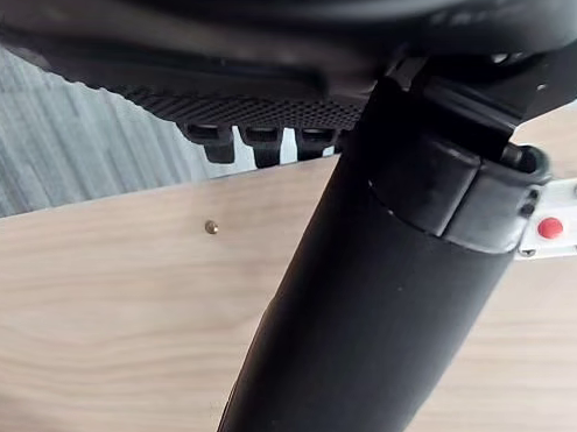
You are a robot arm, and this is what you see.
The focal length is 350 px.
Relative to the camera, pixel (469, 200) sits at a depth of 2.0 inches.
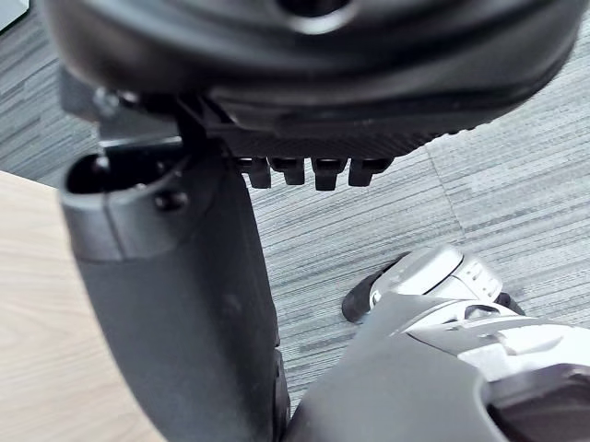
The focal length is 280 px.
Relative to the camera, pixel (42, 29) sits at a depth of 40.7 inches.
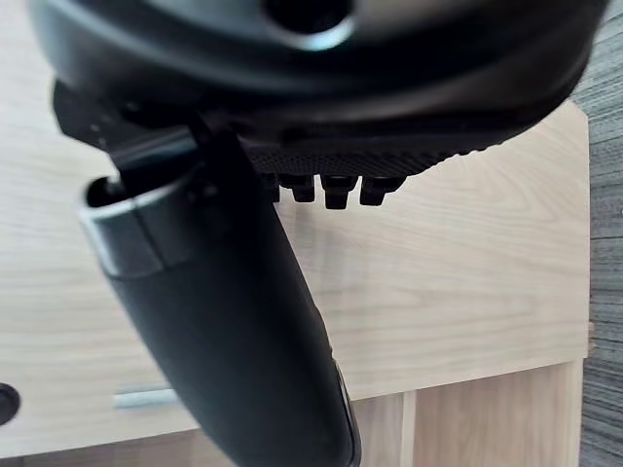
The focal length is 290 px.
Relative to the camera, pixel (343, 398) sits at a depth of 3.4 inches.
